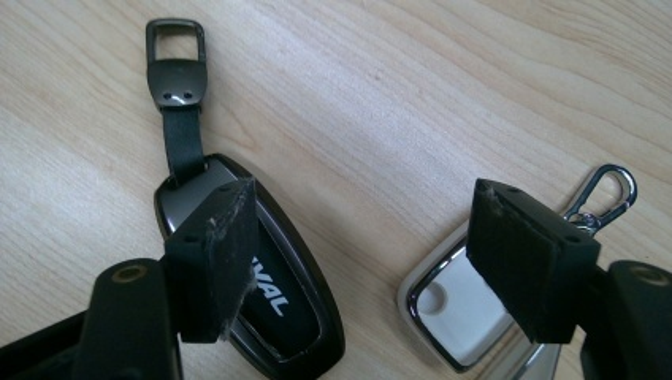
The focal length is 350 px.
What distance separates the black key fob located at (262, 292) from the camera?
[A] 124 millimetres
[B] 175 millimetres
[A] 124 millimetres
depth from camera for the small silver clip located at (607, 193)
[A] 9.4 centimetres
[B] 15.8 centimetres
[B] 15.8 centimetres
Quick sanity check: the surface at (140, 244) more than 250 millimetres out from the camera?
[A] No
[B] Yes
[A] No
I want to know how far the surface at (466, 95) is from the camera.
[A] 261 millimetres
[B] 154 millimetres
[B] 154 millimetres
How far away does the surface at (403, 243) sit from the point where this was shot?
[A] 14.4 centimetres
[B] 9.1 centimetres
[A] 14.4 centimetres
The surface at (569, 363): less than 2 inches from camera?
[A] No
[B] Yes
[A] No
